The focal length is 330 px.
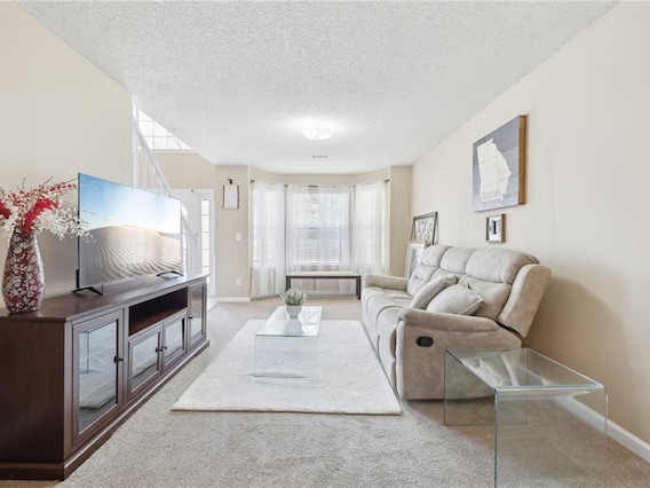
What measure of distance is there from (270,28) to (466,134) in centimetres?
248

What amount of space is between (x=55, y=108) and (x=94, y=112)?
0.37m

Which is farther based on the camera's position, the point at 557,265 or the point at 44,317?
the point at 557,265

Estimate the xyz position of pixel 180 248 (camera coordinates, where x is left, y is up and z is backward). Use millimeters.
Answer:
(1495, -41, -3422)

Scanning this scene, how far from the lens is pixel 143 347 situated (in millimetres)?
2299

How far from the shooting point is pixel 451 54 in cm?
225

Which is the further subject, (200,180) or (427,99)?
(200,180)

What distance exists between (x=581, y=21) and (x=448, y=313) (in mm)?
1915

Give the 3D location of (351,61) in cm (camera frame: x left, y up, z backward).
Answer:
(-19, 127, -233)

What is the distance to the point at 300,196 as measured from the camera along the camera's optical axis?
6.29 metres

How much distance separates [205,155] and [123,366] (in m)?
3.54

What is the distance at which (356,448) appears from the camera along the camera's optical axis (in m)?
1.79

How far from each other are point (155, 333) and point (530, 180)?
3.03 m

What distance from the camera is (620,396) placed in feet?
6.04

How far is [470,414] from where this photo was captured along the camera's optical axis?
6.89 ft

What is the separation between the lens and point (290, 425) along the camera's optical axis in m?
2.00

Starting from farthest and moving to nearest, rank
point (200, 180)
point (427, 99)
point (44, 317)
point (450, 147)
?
point (200, 180) → point (450, 147) → point (427, 99) → point (44, 317)

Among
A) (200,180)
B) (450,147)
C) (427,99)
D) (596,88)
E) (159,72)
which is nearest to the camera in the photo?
(596,88)

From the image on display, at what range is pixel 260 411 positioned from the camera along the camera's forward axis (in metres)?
2.14

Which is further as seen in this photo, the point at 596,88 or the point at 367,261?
the point at 367,261

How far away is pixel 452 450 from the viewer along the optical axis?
69.9 inches

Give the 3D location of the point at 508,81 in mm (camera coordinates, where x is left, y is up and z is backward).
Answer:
(-1450, 1280, -2660)

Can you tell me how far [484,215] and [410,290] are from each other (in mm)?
1236
